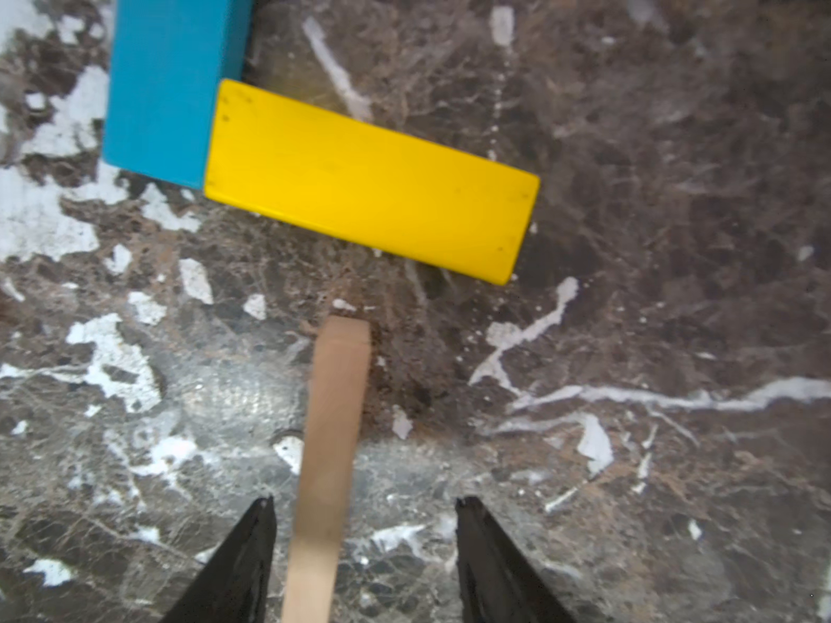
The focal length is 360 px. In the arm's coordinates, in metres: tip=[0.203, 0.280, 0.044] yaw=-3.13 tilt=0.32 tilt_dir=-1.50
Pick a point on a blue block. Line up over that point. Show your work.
Blue block: pixel (179, 40)
Going straight down, the gripper lands at: (368, 450)
Error right in the image ≈ -0.050 m
Error up in the image ≈ 0.117 m
Image right, in the arm's axes = (cos(yaw), sin(yaw)) = (cos(-3.13), sin(-3.13)) = (-1.000, -0.012)
Image up, in the arm's axes = (-sin(yaw), cos(yaw)) = (0.012, -1.000)
Move = error right × image right + error up × image up = -0.050 × (-1.000, -0.012) + 0.117 × (0.012, -1.000) = (0.051, -0.116) m
Goal = tip + move = (0.203, 0.280) + (0.051, -0.116) = (0.254, 0.164) m
Length of the move = √(0.051² + (-0.116)²) = 0.127 m
Lined up already (within 0.02 m)? 0.127 ≥ 0.02, so no
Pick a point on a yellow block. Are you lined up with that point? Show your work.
Yellow block: pixel (362, 183)
Going straight down, the gripper lands at: (368, 450)
Error right in the image ≈ -0.002 m
Error up in the image ≈ 0.084 m
Image right, in the arm's axes = (cos(yaw), sin(yaw)) = (cos(-3.13), sin(-3.13)) = (-1.000, -0.012)
Image up, in the arm's axes = (-sin(yaw), cos(yaw)) = (0.012, -1.000)
Move = error right × image right + error up × image up = -0.002 × (-1.000, -0.012) + 0.084 × (0.012, -1.000) = (0.003, -0.084) m
Goal = tip + move = (0.203, 0.280) + (0.003, -0.084) = (0.206, 0.196) m
Length of the move = √(0.003² + (-0.084)²) = 0.084 m
Lined up (within 0.02 m)? 0.084 ≥ 0.02, so no
